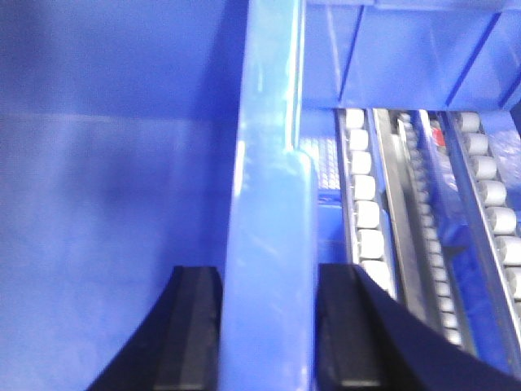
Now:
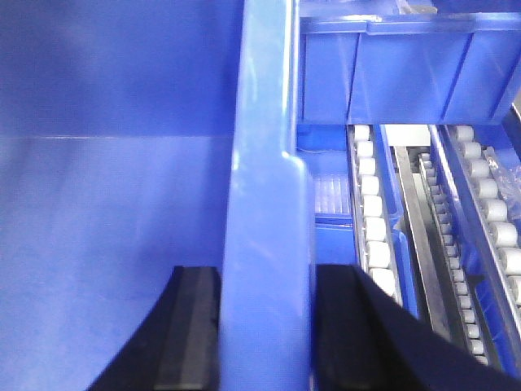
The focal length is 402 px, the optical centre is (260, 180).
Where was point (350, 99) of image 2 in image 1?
[345, 80]
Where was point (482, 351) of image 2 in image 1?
[454, 325]
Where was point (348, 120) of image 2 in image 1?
[340, 103]
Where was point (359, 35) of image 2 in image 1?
[363, 8]
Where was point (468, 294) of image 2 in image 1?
[443, 267]
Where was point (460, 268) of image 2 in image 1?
[436, 239]
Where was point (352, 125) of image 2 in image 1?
[343, 108]
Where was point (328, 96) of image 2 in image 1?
[319, 76]
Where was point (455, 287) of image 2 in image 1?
[430, 258]
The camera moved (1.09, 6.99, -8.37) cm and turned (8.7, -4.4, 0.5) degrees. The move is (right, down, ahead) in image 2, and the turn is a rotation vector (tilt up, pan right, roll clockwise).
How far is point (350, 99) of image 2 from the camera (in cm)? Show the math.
Match in image 1: (345, 80)
Lens distortion: small
With the camera's turn undone = (345, 80) rotated by (-8.7, 4.4, -0.5) degrees = (375, 141)
Shift in y = 141 - 99 = 42 px
Pixels from centre = 141 - 180 = -39 px
Depth = (focal length * move down - pixels from centre * move ahead) / shift = (402 * 6.99 - (-39) * (-8.37)) / 42 = (2809.98 - 326.43) / 42 = 2483.55 / 42 = 59.1 cm
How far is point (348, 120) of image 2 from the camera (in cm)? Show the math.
Match in image 1: (340, 103)
Lens distortion: small
With the camera's turn undone = (340, 103) rotated by (-8.7, 4.4, -0.5) degrees = (371, 163)
Shift in y = 163 - 120 = 43 px
Pixels from centre = 163 - 180 = -17 px
Depth = (focal length * move down - pixels from centre * move ahead) / shift = (402 * 6.99 - (-17) * (-8.37)) / 43 = (2809.98 - 142.29) / 43 = 2667.69 / 43 = 62.0 cm
